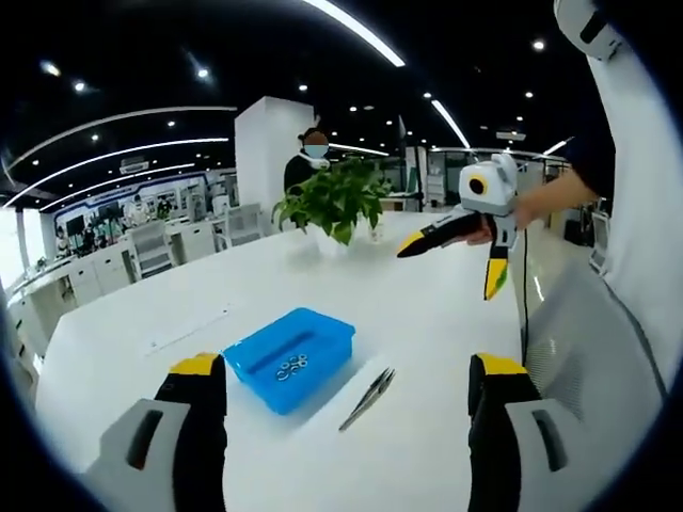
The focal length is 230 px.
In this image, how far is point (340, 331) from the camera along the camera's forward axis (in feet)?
1.106

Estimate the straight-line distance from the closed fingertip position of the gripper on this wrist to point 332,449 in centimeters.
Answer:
16.5

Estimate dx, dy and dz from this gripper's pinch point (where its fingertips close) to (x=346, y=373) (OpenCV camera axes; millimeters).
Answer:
(-3, 112, 180)

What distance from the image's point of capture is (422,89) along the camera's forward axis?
114.35 inches

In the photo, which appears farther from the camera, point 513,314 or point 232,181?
point 232,181

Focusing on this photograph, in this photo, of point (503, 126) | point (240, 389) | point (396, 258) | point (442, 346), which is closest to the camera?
point (240, 389)

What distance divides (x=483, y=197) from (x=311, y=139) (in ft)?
5.249

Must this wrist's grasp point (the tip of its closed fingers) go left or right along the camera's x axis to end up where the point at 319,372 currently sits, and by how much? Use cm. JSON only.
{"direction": "left", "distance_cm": 3.9}

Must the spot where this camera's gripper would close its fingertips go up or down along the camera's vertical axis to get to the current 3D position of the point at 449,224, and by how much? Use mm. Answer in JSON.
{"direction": "up", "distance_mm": 104}

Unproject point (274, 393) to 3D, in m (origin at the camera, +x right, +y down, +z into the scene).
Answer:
(-0.079, 0.150, 0.206)

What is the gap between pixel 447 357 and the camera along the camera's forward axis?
0.989 ft

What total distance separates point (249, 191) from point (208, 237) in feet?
4.435

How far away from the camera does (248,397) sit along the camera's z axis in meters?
0.246

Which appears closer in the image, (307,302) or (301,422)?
(301,422)

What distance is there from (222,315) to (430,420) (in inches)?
18.26

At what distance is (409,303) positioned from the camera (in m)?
0.472

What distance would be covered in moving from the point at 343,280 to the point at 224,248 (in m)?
2.461

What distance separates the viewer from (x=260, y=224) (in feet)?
8.898

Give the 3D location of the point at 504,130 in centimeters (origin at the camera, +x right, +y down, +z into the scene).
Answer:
(391.3, -311.6, 389.8)

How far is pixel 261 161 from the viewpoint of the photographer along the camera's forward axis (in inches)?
118.45

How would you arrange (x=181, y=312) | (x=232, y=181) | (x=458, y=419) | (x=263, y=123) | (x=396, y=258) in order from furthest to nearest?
(x=232, y=181) → (x=263, y=123) → (x=396, y=258) → (x=181, y=312) → (x=458, y=419)

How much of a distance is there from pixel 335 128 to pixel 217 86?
2.967 metres

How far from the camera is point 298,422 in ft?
0.700

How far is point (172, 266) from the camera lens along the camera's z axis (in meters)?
1.925

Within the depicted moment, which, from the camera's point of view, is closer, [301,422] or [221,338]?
[301,422]

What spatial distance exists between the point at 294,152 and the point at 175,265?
8.030 ft

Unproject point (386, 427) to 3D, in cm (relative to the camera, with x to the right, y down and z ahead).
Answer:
(4.7, 19.8, 20.3)
